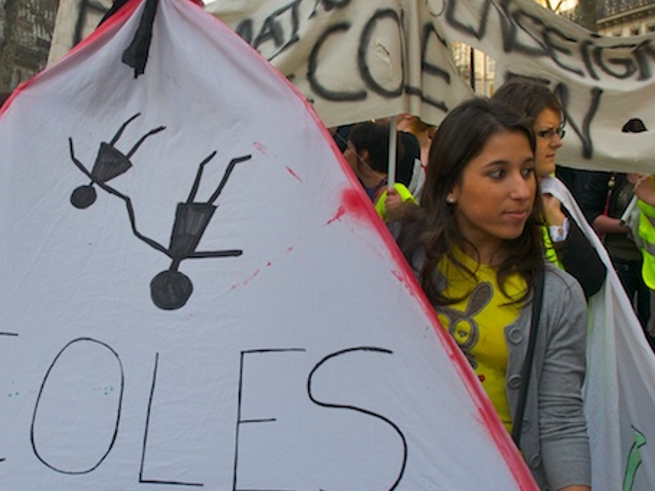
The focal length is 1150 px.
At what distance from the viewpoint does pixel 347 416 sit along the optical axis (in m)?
2.15

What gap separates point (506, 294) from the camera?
2.40 m

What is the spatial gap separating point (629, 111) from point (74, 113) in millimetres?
2836

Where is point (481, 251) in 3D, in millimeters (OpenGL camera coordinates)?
(318, -14, -2449)

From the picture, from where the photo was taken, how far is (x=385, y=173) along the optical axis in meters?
5.58

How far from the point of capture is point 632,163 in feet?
15.0

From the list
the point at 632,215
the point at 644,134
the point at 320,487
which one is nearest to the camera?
the point at 320,487

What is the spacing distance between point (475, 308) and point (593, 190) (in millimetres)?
3595

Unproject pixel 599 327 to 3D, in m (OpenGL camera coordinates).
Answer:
(0.80, -0.25, -3.50)

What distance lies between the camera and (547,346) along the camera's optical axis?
237 cm

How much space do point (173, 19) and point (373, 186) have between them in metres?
2.90

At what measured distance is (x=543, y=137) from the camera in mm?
3546

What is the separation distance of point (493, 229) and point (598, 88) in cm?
250

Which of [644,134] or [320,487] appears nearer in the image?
[320,487]

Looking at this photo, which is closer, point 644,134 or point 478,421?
point 478,421

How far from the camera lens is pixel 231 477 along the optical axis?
2141 mm

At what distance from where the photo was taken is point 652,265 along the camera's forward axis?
547 cm

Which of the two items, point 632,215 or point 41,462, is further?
point 632,215

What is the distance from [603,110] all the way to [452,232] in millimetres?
2420

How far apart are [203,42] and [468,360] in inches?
33.8

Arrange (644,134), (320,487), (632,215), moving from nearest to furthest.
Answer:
(320,487), (644,134), (632,215)

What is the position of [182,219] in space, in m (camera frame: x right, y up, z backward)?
(-0.30, 0.05, -2.32)

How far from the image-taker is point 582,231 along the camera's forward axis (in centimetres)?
345
